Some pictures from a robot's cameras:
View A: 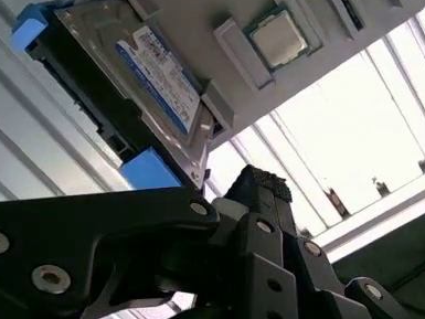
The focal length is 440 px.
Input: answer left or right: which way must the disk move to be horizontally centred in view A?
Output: right
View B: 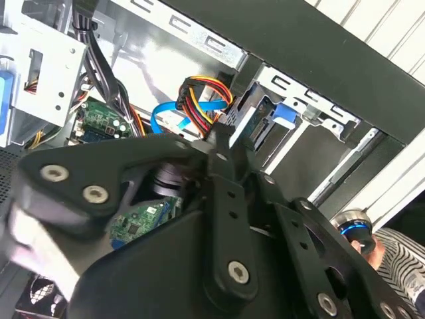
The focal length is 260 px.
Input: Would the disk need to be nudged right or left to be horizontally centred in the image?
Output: left
